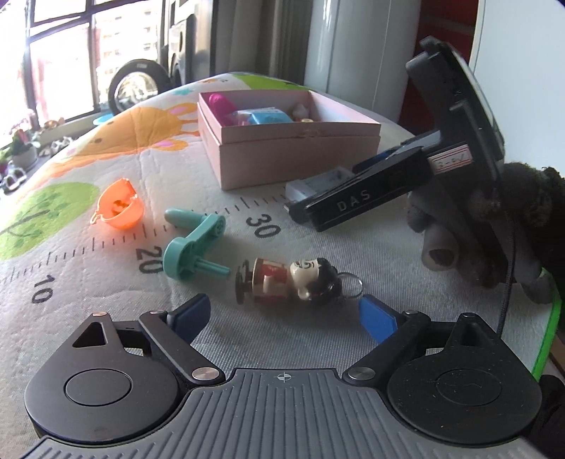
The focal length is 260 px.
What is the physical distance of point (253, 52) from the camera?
0.732 meters

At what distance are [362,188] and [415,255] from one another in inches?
4.40

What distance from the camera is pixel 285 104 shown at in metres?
0.416

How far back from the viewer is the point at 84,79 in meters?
1.572

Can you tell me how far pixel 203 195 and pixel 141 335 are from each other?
0.637ft

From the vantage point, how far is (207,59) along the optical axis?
74.0cm

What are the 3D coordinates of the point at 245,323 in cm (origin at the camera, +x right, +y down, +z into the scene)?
(-2.4, 5.7, 15.7)

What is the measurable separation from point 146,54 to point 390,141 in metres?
2.362

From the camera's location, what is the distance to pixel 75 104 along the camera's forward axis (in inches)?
65.53

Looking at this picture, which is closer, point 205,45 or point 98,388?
point 98,388

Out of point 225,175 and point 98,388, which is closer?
point 98,388

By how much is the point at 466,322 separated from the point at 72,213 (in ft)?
1.086

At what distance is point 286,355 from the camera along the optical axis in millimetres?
142

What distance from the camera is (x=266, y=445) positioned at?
37 millimetres

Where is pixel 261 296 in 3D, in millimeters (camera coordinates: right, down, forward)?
(-13, 37, 150)

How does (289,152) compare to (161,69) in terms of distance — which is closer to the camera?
(289,152)

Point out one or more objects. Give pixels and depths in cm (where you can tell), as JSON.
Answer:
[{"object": "ruler scale", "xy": [148, 260], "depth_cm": 18.4}, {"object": "teal crank handle", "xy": [192, 249], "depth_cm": 17.1}, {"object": "small doll keychain", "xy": [293, 282], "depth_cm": 14.9}, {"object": "orange half shell", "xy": [118, 205], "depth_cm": 21.7}, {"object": "box", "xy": [300, 155], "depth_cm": 27.5}, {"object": "grey holder", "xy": [311, 185]}]

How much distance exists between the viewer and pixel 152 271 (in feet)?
0.580
